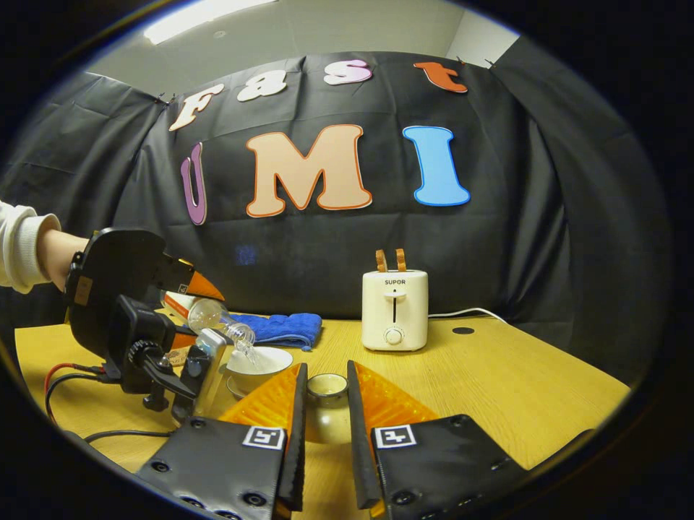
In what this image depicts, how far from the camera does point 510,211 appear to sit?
1.794ft

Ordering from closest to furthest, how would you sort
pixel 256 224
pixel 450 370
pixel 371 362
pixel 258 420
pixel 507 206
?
pixel 258 420 < pixel 450 370 < pixel 371 362 < pixel 507 206 < pixel 256 224

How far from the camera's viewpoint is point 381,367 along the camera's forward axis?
348 millimetres

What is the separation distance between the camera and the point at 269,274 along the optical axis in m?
0.712

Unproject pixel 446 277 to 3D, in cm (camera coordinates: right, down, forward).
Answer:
(28.4, 5.5, 61.3)

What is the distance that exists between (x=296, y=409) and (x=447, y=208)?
2.119ft

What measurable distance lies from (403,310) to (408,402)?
323 millimetres

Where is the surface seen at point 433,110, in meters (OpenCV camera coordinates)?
(0.311, -0.586, 0.597)

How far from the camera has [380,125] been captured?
63.4cm

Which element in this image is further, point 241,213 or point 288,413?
point 241,213

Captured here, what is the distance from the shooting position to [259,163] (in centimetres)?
68.4

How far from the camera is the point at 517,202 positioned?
1.767ft

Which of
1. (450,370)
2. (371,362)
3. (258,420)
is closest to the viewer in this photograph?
(258,420)

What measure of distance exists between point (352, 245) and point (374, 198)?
16.7 cm

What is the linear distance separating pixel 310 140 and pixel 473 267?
67.7 centimetres

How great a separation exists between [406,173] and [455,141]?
0.729 ft

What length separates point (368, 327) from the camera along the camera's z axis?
43.6 centimetres

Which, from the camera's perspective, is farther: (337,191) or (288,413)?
(337,191)

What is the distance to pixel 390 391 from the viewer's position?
100 millimetres

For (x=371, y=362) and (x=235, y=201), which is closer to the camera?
(x=371, y=362)

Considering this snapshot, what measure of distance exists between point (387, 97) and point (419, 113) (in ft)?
0.483

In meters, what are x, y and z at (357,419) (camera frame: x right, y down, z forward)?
(0.006, 0.075, 0.074)

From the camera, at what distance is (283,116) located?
704 mm
